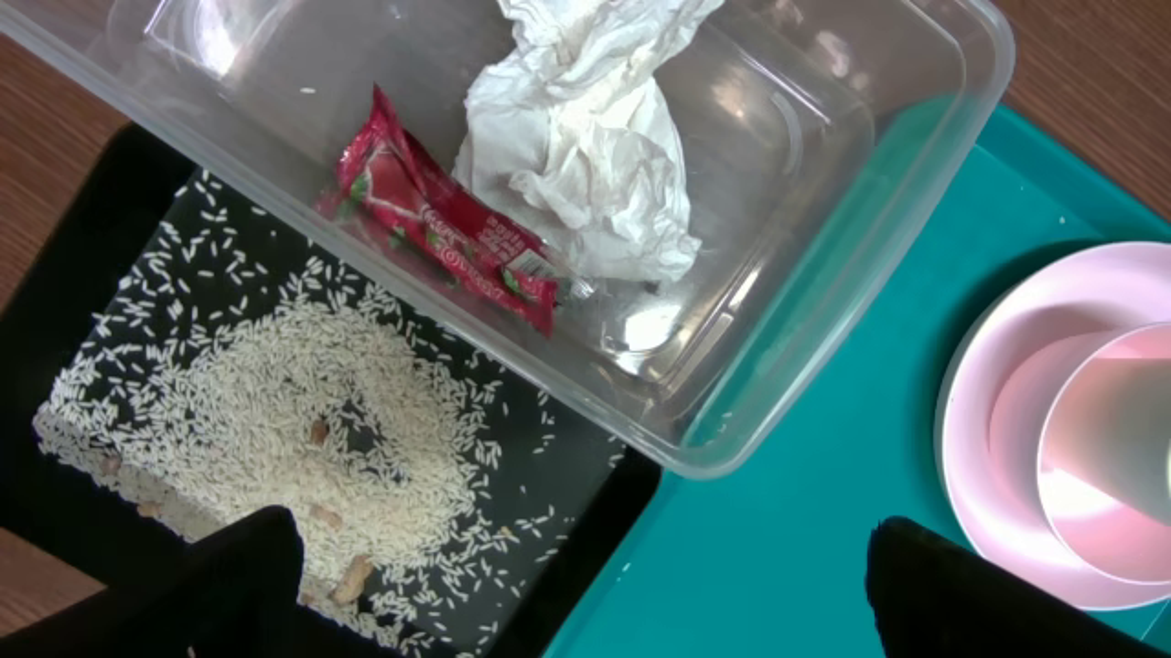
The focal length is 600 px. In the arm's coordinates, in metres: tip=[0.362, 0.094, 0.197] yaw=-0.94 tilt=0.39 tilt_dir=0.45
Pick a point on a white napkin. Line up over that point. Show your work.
White napkin: pixel (571, 152)
Spot straight below the gripper: (562, 409)
Offset right in the picture ≈ 0.005 m
Offset up in the picture ≈ 0.098 m
Picture right, in the arm's axes = (cos(yaw), sin(yaw)) = (cos(-0.94), sin(-0.94)) = (0.590, -0.808)
Picture up, in the arm's axes = (-sin(yaw), cos(yaw)) = (0.808, 0.590)
Move = offset right × picture right + offset up × picture up = 0.005 × (0.590, -0.808) + 0.098 × (0.808, 0.590) = (0.082, 0.054) m
Goal = tip + move = (0.362, 0.094) + (0.082, 0.054) = (0.444, 0.148) m
Distance to move = √(0.082² + 0.054²) = 0.098 m
Lined up already (within 0.02 m)? 0.098 ≥ 0.02, so no
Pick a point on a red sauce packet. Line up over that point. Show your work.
Red sauce packet: pixel (392, 180)
Spot straight below the gripper: (562, 409)
Offset right in the picture ≈ -0.073 m
Offset up in the picture ≈ 0.087 m
Picture right, in the arm's axes = (cos(yaw), sin(yaw)) = (cos(-0.94), sin(-0.94)) = (0.590, -0.808)
Picture up, in the arm's axes = (-sin(yaw), cos(yaw)) = (0.808, 0.590)
Move = offset right × picture right + offset up × picture up = -0.073 × (0.590, -0.808) + 0.087 × (0.808, 0.590) = (0.027, 0.110) m
Goal = tip + move = (0.362, 0.094) + (0.027, 0.110) = (0.389, 0.204) m
Distance to move = √(0.027² + 0.110²) = 0.113 m
Lined up already (within 0.02 m)? 0.113 ≥ 0.02, so no
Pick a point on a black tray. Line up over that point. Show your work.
Black tray: pixel (70, 518)
Spot straight below the gripper: (562, 409)
Offset right in the picture ≈ -0.235 m
Offset up in the picture ≈ -0.073 m
Picture right, in the arm's axes = (cos(yaw), sin(yaw)) = (cos(-0.94), sin(-0.94)) = (0.590, -0.808)
Picture up, in the arm's axes = (-sin(yaw), cos(yaw)) = (0.808, 0.590)
Move = offset right × picture right + offset up × picture up = -0.235 × (0.590, -0.808) + (-0.073) × (0.808, 0.590) = (-0.198, 0.147) m
Goal = tip + move = (0.362, 0.094) + (-0.198, 0.147) = (0.164, 0.241) m
Distance to move = √((-0.198)² + 0.147²) = 0.247 m
Lined up already (within 0.02 m)? 0.247 ≥ 0.02, so no
